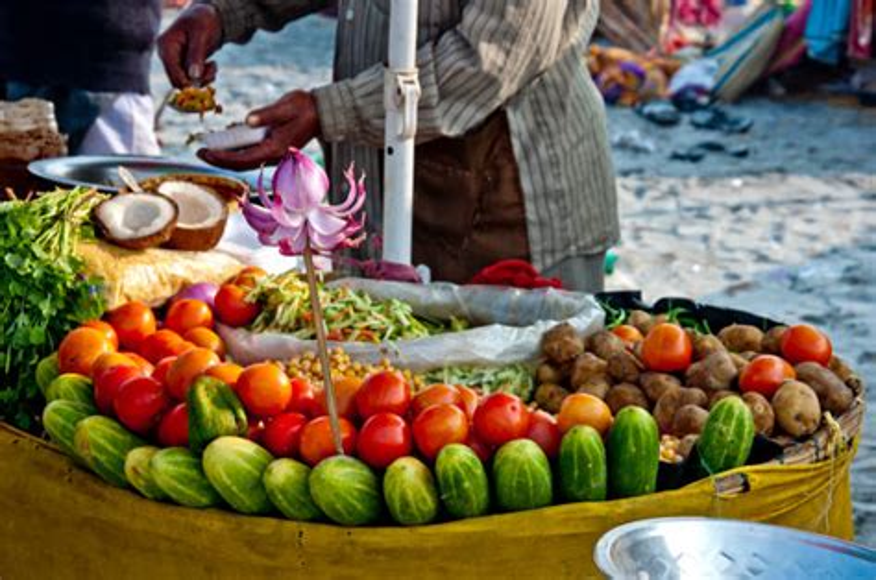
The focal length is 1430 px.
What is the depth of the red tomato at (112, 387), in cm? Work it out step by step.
Edge pixels: (136, 366), (100, 410)
Physical span ≈ 11.8 cm
Apparent span = √((136 - 100)² + (410 - 366)²) = 57 px
Depth = focal length · physical span / apparent span = 1430 · 11.8 / 57 = 296.0 cm
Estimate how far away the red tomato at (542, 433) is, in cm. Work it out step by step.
Edge pixels: (533, 410), (552, 458)
Physical span ≈ 9.8 cm
Apparent span = √((552 - 533)² + (458 - 410)²) = 52 px
Depth = focal length · physical span / apparent span = 1430 · 9.8 / 52 = 269.5 cm
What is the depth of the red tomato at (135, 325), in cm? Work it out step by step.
Edge pixels: (118, 306), (138, 346)
Physical span ≈ 10.3 cm
Apparent span = √((138 - 118)² + (346 - 306)²) = 45 px
Depth = focal length · physical span / apparent span = 1430 · 10.3 / 45 = 327.3 cm
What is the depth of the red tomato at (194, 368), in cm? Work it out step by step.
Edge pixels: (210, 350), (168, 393)
Physical span ≈ 12.3 cm
Apparent span = √((210 - 168)² + (393 - 350)²) = 60 px
Depth = focal length · physical span / apparent span = 1430 · 12.3 / 60 = 293.1 cm
